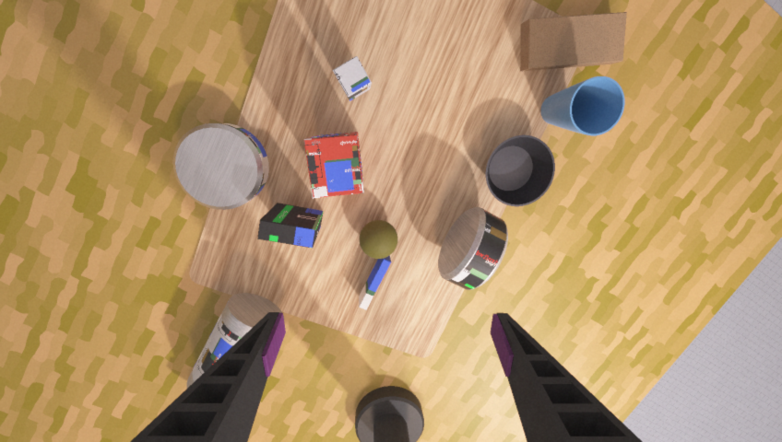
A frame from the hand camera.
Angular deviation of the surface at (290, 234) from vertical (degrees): 90
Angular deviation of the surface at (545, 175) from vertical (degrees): 22
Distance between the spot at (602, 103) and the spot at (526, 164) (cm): 9.2
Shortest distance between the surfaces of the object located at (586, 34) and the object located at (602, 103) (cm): 2.3
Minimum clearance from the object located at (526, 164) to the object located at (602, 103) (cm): 2.1
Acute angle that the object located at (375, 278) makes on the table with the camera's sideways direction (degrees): 64
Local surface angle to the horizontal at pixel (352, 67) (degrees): 0
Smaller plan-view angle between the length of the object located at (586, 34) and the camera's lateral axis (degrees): 5
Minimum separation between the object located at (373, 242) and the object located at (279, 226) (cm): 4.4
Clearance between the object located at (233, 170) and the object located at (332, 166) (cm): 5.4
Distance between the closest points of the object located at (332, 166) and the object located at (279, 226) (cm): 3.3
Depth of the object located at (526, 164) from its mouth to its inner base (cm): 2.6
